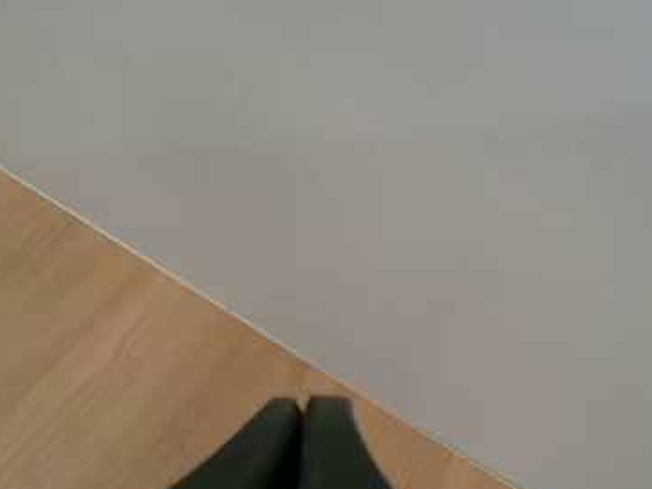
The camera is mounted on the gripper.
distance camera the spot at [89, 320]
Maybe 20.4 in.
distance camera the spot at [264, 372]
Maybe 20.7 in.
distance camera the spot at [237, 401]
Maybe 19.9 in.
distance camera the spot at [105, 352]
Maybe 19.9 in.
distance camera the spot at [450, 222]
Maybe 15.4 in.
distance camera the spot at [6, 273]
Maybe 20.7 in.
